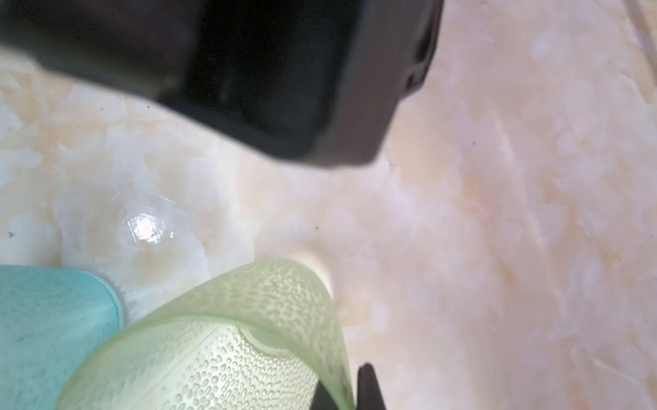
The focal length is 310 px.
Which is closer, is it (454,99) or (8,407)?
(8,407)

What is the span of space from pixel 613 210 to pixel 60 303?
1.013 feet

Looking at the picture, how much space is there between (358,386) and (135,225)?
0.508ft

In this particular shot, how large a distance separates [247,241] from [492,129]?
16.8 centimetres

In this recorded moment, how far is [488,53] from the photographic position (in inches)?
7.84

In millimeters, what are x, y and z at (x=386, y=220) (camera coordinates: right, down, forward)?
(36, 9, 186)

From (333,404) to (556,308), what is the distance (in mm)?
183

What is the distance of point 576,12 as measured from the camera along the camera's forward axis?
0.674 ft

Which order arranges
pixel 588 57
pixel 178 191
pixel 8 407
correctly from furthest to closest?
1. pixel 588 57
2. pixel 178 191
3. pixel 8 407

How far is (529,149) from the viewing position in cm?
19.5

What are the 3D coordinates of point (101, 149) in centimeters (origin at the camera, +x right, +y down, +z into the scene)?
(-12.8, -3.0, 18.1)

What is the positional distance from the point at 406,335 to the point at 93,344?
0.519ft

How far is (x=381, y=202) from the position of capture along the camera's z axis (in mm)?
187

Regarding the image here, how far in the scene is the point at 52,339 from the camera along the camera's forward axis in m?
0.119

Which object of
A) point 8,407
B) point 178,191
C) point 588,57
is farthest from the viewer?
point 588,57

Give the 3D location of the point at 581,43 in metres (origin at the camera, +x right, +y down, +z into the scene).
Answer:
(0.175, -0.105, 0.204)

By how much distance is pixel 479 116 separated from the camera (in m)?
0.195

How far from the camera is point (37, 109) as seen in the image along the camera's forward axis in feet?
0.596

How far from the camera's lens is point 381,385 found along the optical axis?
17.8 centimetres

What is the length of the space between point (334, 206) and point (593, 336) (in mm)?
184

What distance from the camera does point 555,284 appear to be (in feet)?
0.617

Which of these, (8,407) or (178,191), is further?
(178,191)
